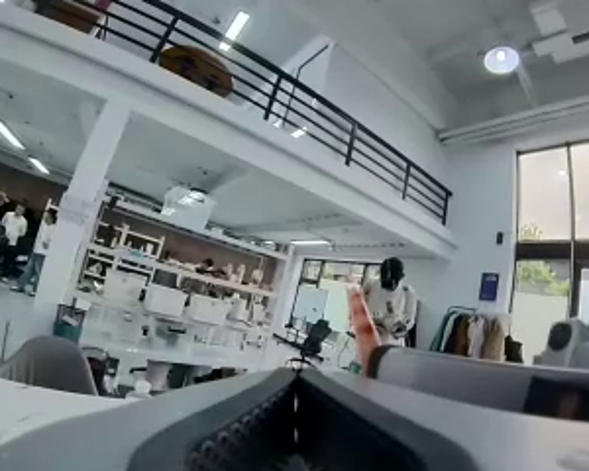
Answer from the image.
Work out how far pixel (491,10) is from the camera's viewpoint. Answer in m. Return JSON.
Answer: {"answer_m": 3.46}
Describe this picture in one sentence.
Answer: A tilted view of a bright, high-ceilinged workspace with a railed upper level, shelves and desks beneath it, a few people at the far left, and a dark gripper in the foreground.
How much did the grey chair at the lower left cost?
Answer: Can't tell from the photo.
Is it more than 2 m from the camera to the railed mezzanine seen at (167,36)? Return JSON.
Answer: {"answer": true}
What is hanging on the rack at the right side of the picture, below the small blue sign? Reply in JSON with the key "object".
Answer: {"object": "clothes"}
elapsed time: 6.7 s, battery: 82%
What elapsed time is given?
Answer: 6.7 s
